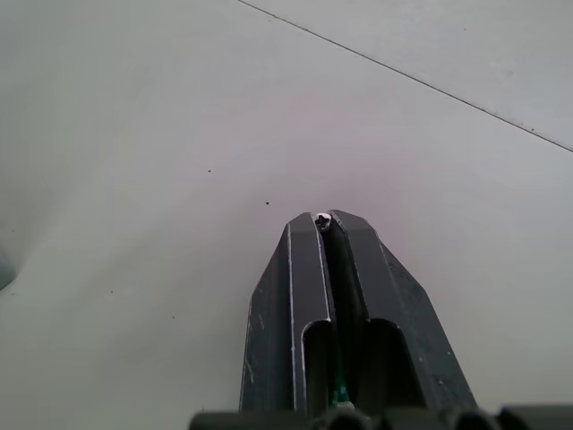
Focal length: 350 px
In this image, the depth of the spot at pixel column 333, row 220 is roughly 8.3 cm.
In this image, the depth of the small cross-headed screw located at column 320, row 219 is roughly 8.8 cm.
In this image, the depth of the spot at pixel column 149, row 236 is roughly 11.8 cm.
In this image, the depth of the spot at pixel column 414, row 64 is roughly 16.4 cm.
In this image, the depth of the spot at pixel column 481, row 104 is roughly 14.8 cm.
